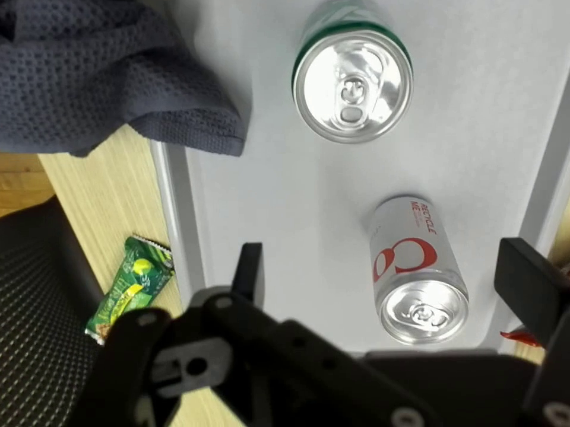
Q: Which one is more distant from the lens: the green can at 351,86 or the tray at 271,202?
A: tray
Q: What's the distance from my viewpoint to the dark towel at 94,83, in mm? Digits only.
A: 246
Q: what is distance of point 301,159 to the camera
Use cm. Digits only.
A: 33.0
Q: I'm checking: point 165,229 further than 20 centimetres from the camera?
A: Yes
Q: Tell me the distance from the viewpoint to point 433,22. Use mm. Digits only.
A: 271
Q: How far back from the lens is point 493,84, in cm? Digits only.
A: 28.7
